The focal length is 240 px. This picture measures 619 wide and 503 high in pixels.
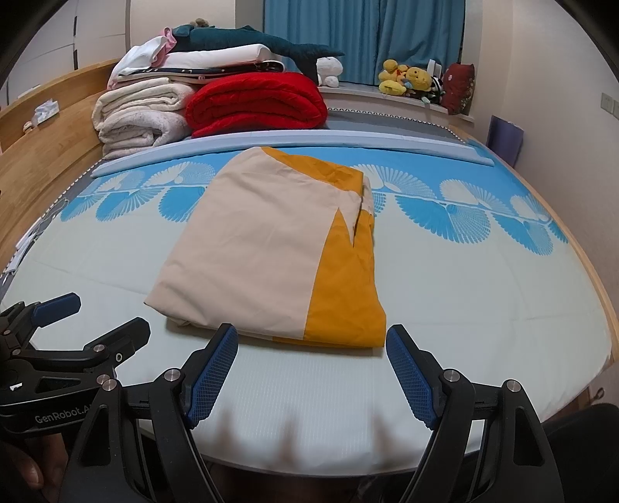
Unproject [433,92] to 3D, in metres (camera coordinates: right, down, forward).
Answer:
(0.771, -1.061, 1.065)

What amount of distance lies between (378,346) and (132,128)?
47.27 inches

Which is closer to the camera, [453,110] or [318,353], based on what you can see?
[318,353]

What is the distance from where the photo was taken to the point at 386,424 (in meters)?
0.20

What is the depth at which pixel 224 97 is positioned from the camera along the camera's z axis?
2.246ft

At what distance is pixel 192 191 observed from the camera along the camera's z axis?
0.52 m

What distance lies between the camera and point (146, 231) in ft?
1.35

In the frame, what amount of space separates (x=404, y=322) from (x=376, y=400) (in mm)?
112

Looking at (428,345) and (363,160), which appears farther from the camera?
(363,160)

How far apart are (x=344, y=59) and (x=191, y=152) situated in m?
1.55

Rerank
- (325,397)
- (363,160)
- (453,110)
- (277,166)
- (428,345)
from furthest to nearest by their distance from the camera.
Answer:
(453,110), (363,160), (277,166), (428,345), (325,397)

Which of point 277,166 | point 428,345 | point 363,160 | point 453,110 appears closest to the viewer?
point 428,345

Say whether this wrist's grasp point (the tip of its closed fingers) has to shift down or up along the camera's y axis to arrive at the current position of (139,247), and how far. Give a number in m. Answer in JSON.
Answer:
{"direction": "up", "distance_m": 0.063}

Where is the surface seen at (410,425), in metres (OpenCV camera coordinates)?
(0.108, 0.176, 0.195)

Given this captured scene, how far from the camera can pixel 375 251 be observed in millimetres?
373

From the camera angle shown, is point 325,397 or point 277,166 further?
point 277,166

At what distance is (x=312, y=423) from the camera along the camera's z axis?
0.20m

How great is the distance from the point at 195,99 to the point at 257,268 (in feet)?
2.65

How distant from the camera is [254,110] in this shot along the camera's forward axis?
0.75 metres

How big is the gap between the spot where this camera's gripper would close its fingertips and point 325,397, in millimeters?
141

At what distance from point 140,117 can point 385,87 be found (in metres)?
1.26

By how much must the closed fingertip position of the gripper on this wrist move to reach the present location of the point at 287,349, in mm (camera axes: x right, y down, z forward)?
(-28, 65, 133)

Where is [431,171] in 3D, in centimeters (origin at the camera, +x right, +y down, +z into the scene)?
(37.7, -27.8, 63.5)

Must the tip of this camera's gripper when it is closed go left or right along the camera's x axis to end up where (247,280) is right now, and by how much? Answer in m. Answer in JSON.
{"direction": "left", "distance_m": 0.081}

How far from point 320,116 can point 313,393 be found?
2.916 feet

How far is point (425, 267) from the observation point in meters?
0.36

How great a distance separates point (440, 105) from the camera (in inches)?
42.24
